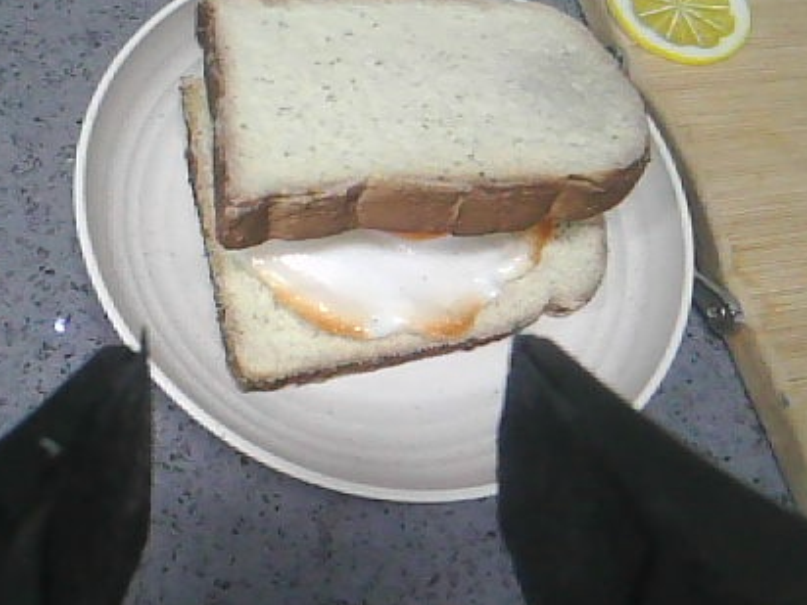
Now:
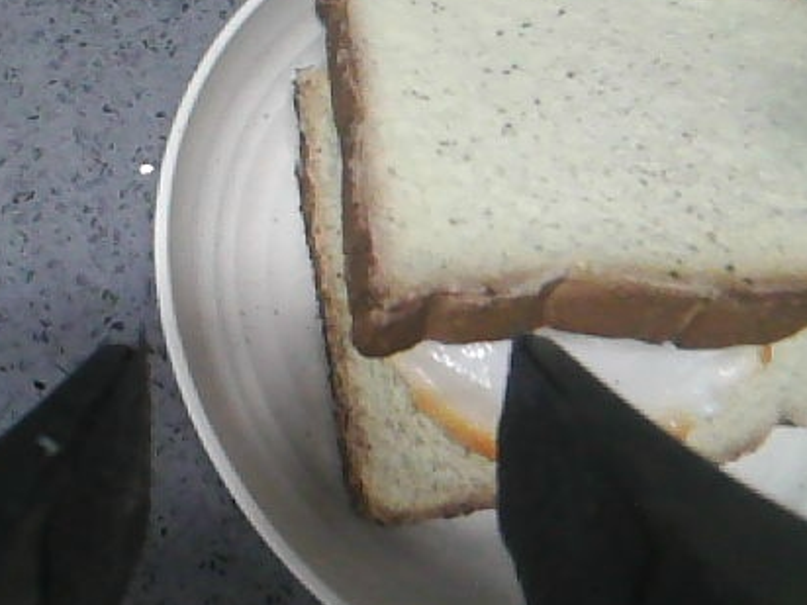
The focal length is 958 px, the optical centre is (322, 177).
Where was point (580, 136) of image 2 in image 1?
[382, 100]
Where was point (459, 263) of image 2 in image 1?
[289, 178]
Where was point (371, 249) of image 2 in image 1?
[226, 172]
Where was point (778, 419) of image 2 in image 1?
[548, 303]
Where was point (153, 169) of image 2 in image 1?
[73, 157]
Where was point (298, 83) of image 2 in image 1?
[183, 87]
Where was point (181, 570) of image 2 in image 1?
hidden
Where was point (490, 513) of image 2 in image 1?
[342, 391]
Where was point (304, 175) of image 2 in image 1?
[190, 153]
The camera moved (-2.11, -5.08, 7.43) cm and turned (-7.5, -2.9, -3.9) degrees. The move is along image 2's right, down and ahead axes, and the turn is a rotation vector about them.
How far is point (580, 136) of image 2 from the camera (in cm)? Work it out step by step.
Same point in image 1: (382, 100)
Lens distortion: small
Corrected for the turn = (382, 100) rotated by (7.5, 2.9, 3.9) degrees = (442, -23)
Disparity in y = -23 - 136 = -159 px
Pixels from centre = -23 - 177 = -200 px
Depth = (focal length * move down - pixels from centre * move ahead) / disparity = (958 * (-5.08) - (-200) * 7.43) / (-159) = (-4866.64 - (-1486)) / (-159) = -3380.64 / (-159) = 21.3 cm
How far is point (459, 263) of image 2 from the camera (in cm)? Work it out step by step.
Same point in image 1: (289, 178)
Lens distortion: small
Corrected for the turn = (289, 178) rotated by (7.5, 2.9, 3.9) degrees = (342, 51)
Disparity in y = 51 - 263 = -212 px
Pixels from centre = 51 - 177 = -126 px
Depth = (focal length * move down - pixels from centre * move ahead) / disparity = (958 * (-5.08) - (-126) * 7.43) / (-212) = (-4866.64 - (-936.18)) / (-212) = -3930.46 / (-212) = 18.5 cm
